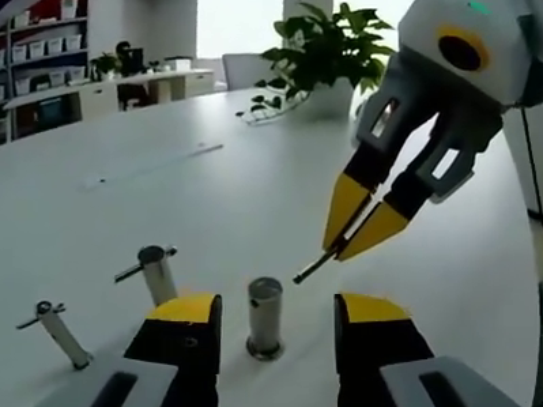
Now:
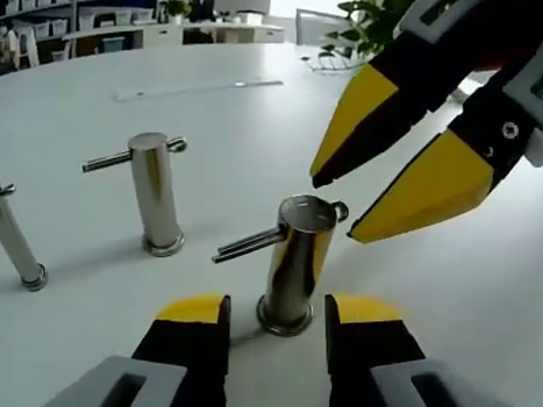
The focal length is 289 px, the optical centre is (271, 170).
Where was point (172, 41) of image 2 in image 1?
[110, 103]
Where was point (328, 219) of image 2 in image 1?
[279, 290]
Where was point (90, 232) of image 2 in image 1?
[113, 317]
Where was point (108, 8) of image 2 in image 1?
[41, 70]
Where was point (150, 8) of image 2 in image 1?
[82, 66]
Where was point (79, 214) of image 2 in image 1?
[97, 305]
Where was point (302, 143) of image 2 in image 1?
[252, 209]
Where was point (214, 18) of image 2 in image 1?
[145, 69]
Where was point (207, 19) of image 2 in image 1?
[138, 72]
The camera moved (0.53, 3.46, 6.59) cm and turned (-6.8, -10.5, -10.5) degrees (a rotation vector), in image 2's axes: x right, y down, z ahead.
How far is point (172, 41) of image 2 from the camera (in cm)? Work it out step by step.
In image 1: (110, 103)
Lens distortion: too large to triangulate
Depth ≈ 247.7 cm
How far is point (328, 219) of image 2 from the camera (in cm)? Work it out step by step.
In image 1: (279, 290)
Lens distortion: too large to triangulate
Depth ≈ 9.1 cm
